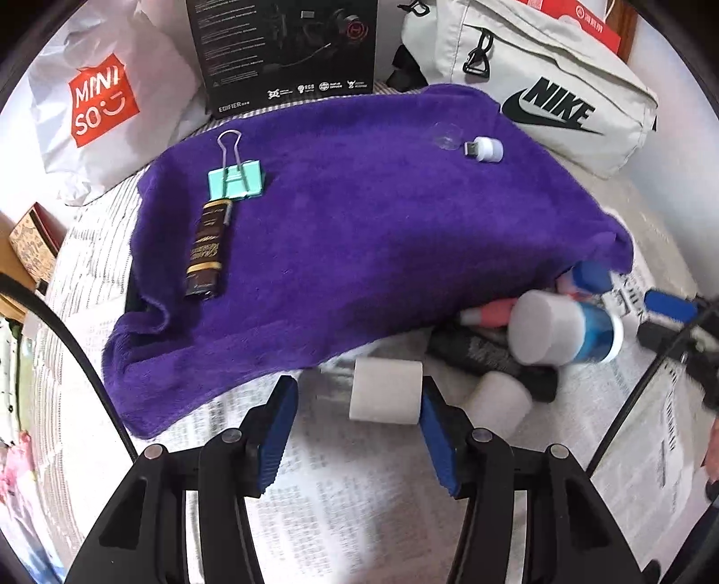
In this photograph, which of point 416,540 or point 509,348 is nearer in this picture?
point 416,540

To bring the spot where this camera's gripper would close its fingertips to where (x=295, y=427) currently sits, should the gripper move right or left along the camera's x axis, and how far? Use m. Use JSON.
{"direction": "left", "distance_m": 0.028}

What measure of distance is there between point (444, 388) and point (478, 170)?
0.183 m

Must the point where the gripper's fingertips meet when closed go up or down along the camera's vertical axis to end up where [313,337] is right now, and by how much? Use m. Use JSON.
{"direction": "up", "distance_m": 0.025}

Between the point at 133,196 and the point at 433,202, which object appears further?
the point at 133,196

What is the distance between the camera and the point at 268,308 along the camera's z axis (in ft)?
0.465

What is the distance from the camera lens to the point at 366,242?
16.0 cm

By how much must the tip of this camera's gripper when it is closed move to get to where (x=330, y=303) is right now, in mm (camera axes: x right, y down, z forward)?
(-13, -39, 12)

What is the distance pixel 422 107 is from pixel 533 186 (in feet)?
0.427

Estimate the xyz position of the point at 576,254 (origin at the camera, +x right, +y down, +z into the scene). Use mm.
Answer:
(135, -35, 126)

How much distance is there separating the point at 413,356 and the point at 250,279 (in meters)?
0.100

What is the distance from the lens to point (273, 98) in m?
0.256

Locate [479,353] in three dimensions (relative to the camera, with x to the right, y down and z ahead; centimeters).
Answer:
(6.1, 2.0, 12.4)

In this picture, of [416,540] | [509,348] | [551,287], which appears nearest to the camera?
[416,540]

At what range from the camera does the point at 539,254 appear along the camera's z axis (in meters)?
0.159

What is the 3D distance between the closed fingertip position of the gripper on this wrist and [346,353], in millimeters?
16

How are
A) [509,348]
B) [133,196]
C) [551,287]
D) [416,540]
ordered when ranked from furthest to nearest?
[133,196] → [551,287] → [509,348] → [416,540]

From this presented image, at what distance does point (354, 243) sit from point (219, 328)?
0.298 feet

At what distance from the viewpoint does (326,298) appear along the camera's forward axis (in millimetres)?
144

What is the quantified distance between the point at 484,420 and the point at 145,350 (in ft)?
0.508

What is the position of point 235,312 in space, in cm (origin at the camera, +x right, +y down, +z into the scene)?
(-6.5, 0.0, 14.1)

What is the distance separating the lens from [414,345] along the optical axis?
13.9 centimetres

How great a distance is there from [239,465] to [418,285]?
0.395 ft

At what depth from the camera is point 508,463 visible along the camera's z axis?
0.199 feet

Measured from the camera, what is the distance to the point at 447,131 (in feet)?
0.718

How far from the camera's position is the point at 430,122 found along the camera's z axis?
0.722 feet
